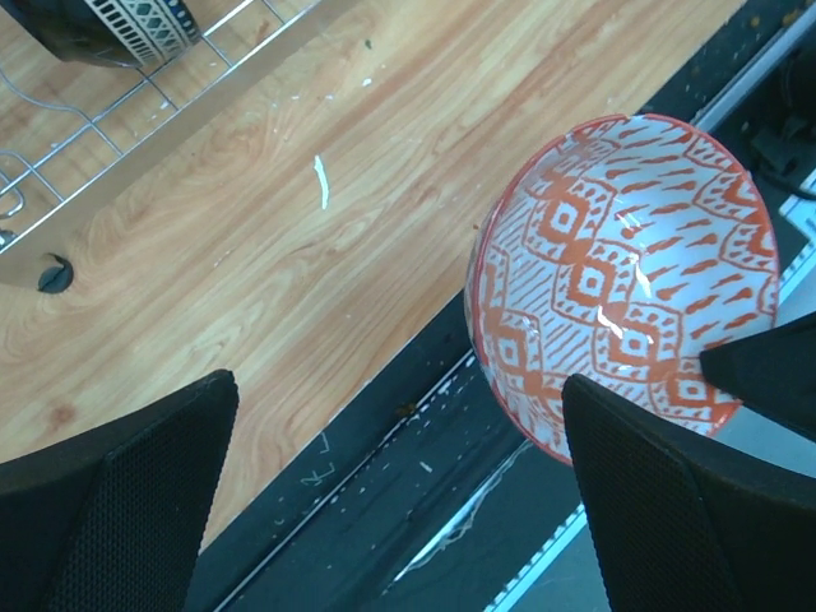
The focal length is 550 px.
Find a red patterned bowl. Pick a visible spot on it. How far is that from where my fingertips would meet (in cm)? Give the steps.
Where the fingertips would meet: at (397, 380), depth ~ 14.9 cm
Red patterned bowl: at (625, 264), depth ~ 21.5 cm
Forward = object depth - fingertip depth = 21.5 - 14.9 = 6.6 cm
Right of the fingertips ~ 8.9 cm
Down from the fingertips ~ -3.7 cm
Straight-line distance = sqrt(forward**2 + right**2 + down**2) = sqrt(6.6**2 + 8.9**2 + (-3.7)**2) = 11.7 cm
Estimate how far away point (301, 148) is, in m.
0.34
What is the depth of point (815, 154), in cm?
38.0
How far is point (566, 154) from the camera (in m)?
0.18
